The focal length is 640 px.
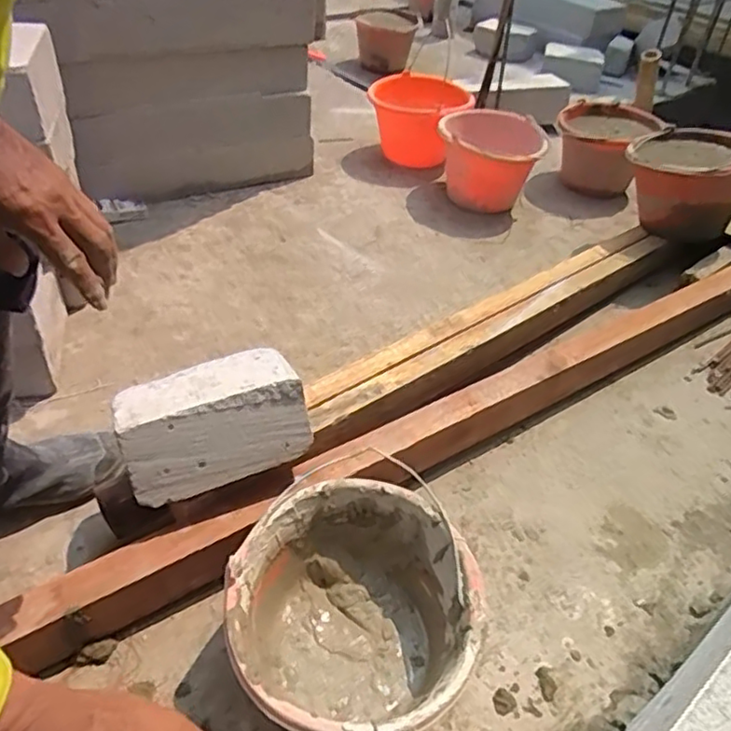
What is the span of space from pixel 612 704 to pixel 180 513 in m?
0.520

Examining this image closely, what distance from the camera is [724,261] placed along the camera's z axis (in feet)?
4.233

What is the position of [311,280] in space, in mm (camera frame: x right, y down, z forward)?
(-105, -167, 1249)

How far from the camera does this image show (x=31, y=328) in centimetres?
86.1

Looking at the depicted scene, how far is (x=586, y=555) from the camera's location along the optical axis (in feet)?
2.718

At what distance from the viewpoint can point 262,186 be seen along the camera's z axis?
1.538 metres

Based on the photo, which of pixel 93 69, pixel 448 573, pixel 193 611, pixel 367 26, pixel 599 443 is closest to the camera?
pixel 448 573

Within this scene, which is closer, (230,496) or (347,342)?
(230,496)

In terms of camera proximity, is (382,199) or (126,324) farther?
(382,199)

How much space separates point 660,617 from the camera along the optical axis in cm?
76.6

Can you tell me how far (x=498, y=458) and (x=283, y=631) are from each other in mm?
408

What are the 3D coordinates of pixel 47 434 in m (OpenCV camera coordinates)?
(-0.453, 0.098, 0.908)

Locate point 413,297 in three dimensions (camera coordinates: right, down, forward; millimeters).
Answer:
(93, -130, 1229)

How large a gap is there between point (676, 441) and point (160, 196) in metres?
1.136

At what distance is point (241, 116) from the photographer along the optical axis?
1.440 m

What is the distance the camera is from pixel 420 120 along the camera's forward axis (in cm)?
152.2

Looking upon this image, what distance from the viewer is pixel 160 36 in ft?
4.116

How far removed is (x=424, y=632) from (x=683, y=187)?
1.013m

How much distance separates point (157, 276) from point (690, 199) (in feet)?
3.418

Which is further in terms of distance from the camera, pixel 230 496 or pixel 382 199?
pixel 382 199

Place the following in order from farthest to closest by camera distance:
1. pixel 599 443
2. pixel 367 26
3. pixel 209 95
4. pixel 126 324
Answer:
pixel 367 26, pixel 209 95, pixel 126 324, pixel 599 443

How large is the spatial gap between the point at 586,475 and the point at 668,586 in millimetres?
184

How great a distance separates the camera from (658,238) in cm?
129.2
